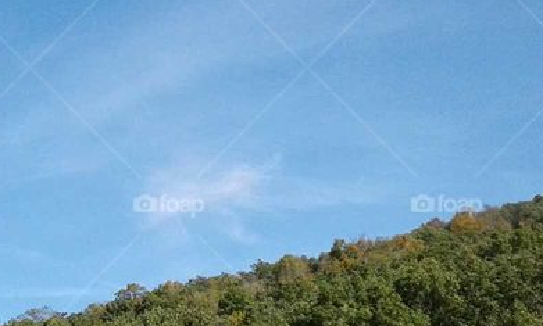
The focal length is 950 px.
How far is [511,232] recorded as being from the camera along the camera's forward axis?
53084 millimetres

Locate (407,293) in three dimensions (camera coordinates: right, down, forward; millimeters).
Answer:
(5534, 5419, 40276)

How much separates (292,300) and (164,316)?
13.7 m

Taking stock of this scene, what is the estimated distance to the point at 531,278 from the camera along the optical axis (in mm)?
38122

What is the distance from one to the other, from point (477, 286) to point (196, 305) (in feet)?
104

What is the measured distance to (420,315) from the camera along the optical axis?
120 ft

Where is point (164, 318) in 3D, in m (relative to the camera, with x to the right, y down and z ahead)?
(-7.01, 10.21, 61.73)

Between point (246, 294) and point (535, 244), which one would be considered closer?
point (535, 244)

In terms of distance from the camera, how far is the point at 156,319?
6094 centimetres

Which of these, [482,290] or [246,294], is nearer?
[482,290]

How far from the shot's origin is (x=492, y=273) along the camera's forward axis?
39123mm

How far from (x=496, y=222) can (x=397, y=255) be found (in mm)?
20781

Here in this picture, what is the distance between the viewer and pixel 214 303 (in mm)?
69686

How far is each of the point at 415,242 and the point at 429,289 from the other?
3254cm

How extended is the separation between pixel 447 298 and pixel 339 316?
4530 mm

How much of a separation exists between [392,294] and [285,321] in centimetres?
472

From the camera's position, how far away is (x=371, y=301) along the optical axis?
39.4 m

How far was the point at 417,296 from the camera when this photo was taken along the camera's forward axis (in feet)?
131

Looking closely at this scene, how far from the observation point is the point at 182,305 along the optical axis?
68801 millimetres

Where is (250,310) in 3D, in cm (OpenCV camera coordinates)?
(-120, 821, 5306)
